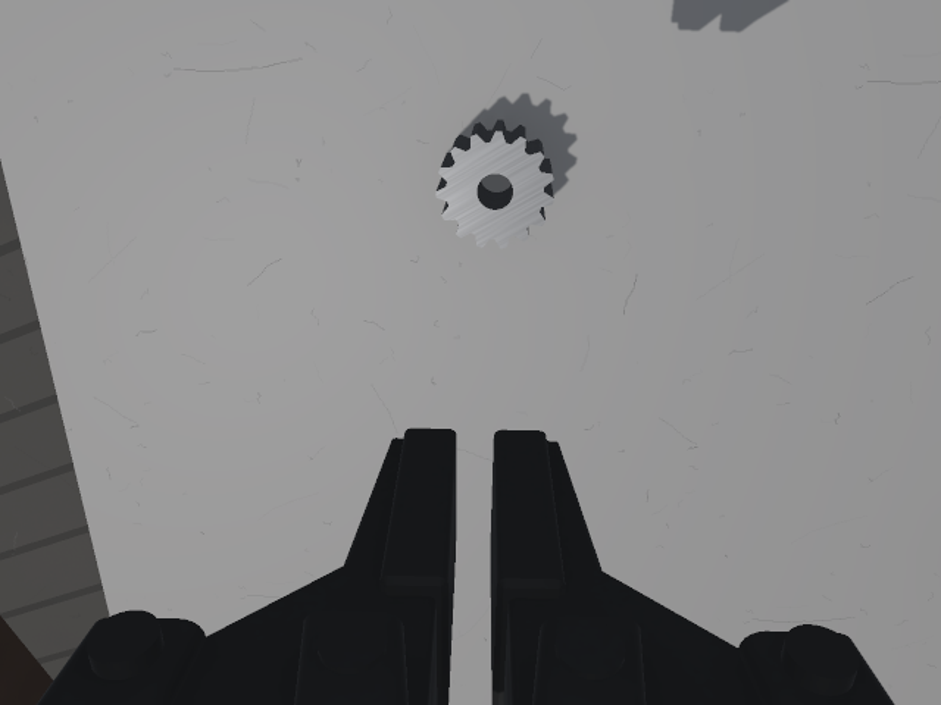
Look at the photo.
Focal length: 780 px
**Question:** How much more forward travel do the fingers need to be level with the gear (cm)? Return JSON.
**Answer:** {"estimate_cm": 11.4}

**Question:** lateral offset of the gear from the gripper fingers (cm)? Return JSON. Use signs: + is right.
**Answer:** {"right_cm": 0.2}

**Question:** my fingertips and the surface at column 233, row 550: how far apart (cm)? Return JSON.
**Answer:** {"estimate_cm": 19.1}

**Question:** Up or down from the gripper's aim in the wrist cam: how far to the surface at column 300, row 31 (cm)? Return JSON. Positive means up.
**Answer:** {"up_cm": 3.3}

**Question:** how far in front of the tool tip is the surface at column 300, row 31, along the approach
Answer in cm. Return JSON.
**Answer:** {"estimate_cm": 13.1}

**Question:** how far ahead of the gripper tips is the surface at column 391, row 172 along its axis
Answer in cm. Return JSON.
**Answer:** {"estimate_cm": 12.9}

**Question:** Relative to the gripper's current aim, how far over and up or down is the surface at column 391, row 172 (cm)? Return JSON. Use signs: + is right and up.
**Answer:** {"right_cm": -2.2, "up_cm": 0.1}

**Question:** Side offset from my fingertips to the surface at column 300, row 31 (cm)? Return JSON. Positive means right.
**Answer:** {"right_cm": -4.2}

